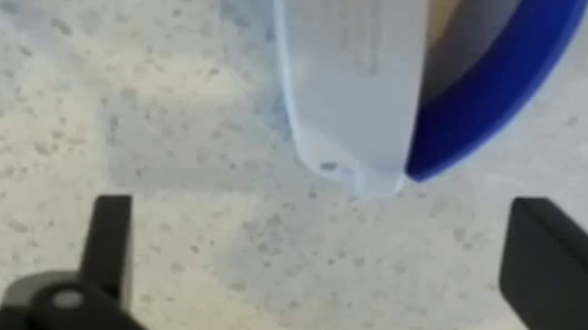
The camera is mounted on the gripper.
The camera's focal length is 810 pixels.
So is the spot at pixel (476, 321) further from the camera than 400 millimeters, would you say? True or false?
false
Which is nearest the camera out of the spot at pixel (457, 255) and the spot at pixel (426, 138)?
the spot at pixel (426, 138)
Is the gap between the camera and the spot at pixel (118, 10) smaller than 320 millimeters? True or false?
true
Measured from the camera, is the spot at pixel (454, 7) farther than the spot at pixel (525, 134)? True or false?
false
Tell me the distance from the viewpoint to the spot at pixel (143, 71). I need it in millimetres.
190 millimeters
